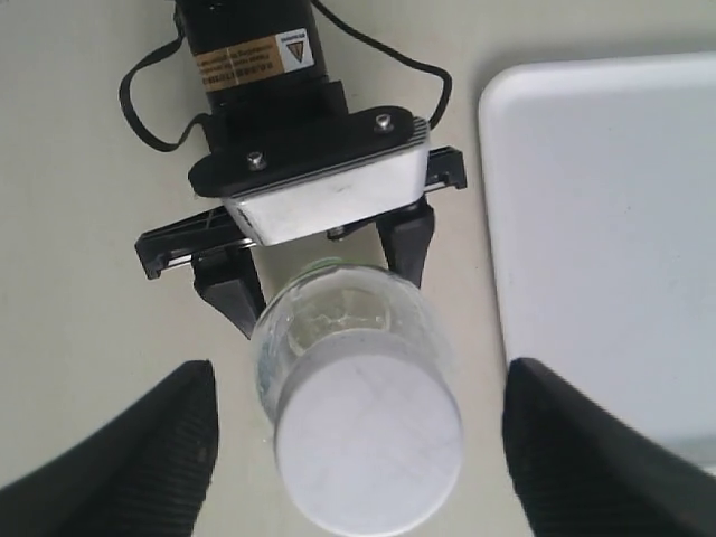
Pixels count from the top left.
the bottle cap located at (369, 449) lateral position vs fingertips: right: 1 millimetre
